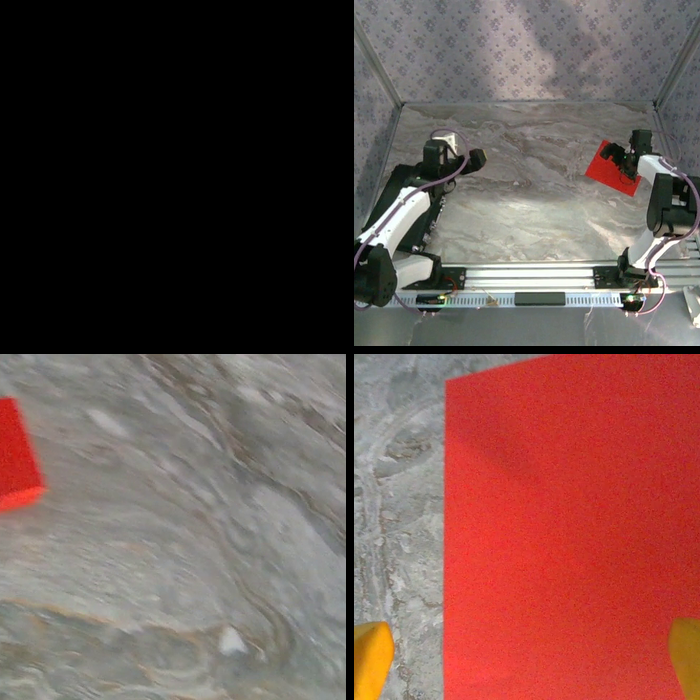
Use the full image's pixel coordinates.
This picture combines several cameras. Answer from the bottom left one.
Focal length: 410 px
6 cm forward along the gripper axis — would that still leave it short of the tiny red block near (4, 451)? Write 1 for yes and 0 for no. 1
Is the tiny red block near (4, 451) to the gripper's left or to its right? left
